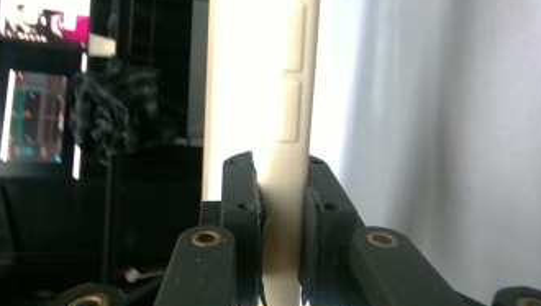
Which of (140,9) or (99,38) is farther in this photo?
(140,9)

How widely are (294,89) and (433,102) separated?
11.1cm

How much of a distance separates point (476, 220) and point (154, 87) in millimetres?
1059

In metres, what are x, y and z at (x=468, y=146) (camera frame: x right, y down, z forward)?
(0.080, -0.003, 0.151)

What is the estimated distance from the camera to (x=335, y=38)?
0.234m

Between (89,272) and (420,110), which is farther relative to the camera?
(89,272)

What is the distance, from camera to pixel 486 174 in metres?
0.144

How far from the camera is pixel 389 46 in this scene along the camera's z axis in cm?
19.2

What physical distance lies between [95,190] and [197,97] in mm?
696

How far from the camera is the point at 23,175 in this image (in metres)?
1.366

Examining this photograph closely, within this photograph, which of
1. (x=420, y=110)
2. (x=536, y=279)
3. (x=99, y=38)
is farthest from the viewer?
(x=99, y=38)

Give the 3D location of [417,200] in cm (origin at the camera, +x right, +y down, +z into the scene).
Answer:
(6.8, 2.2, 17.0)

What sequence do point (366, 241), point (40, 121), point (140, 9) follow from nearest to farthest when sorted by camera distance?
point (366, 241)
point (40, 121)
point (140, 9)

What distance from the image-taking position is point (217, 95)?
443mm

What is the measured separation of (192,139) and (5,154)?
820mm

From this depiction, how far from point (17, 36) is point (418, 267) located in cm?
191.6

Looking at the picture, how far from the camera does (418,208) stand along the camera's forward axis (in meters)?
0.169

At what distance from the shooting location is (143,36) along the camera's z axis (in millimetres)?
1760

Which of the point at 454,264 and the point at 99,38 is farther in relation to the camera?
the point at 99,38

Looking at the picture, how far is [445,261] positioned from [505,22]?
9.7 cm

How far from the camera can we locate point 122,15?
1.277 m

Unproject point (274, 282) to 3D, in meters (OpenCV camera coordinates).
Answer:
(0.001, 0.033, 0.092)

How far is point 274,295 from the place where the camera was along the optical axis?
0.092m
